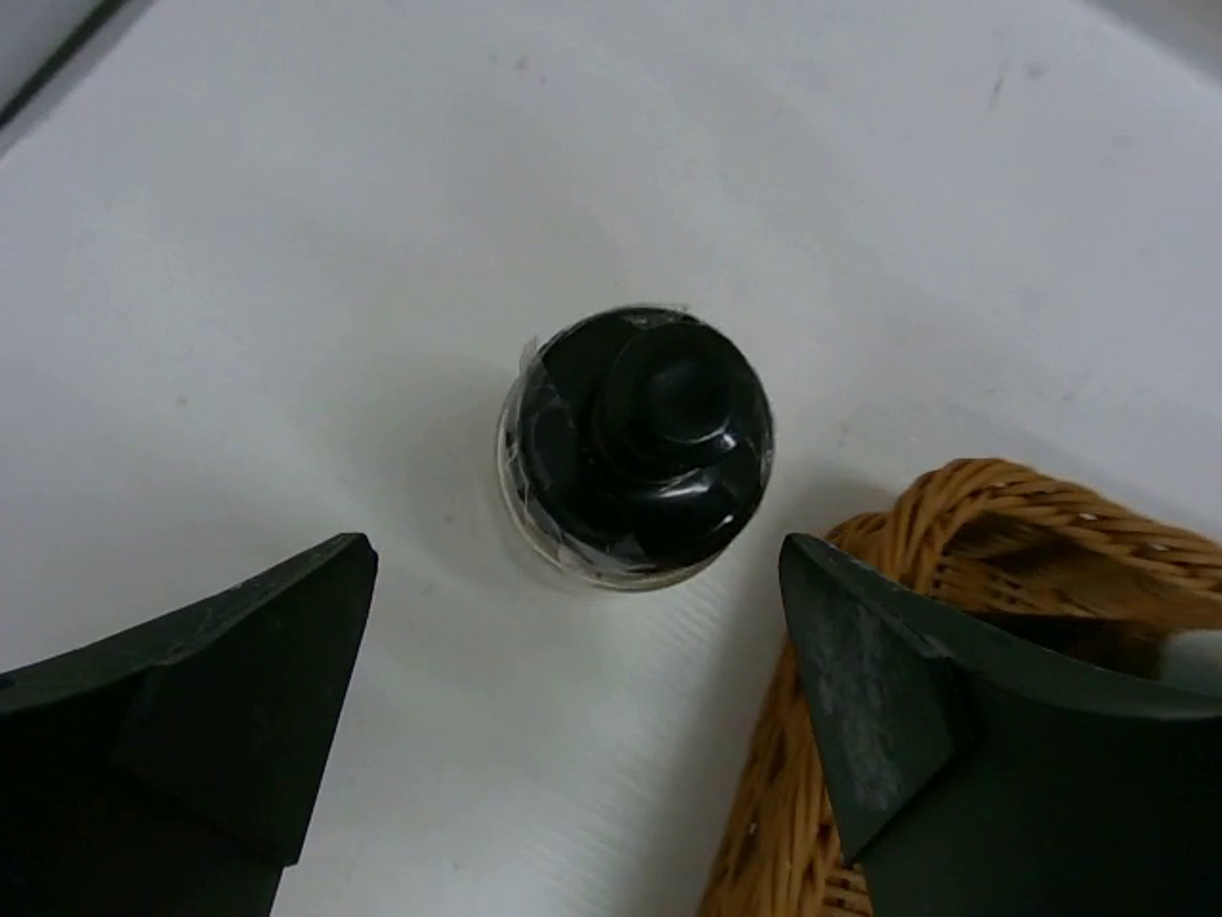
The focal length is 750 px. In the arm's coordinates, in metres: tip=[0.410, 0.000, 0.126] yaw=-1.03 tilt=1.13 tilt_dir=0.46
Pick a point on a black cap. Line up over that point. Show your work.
Black cap: at (642, 444)
Going straight down, the gripper lands at: (571, 553)
Gap right in the image ≈ 0.008 m
Gap up in the image ≈ 0.016 m
Image right, in the arm's axes = (cos(yaw), sin(yaw)) = (cos(-1.03), sin(-1.03)) = (0.515, -0.857)
Image up, in the arm's axes = (-sin(yaw), cos(yaw)) = (0.857, 0.515)
Move = gap right × image right + gap up × image up = 0.008 × (0.515, -0.857) + 0.016 × (0.857, 0.515) = (0.018, 0.001) m
Goal = tip + move = (0.410, 0.000) + (0.018, 0.001) = (0.428, 0.001) m
Distance to move = √(0.018² + 0.001²) = 0.018 m
Lined up before moving (within 0.02 m)? 0.018 < 0.02, so yes
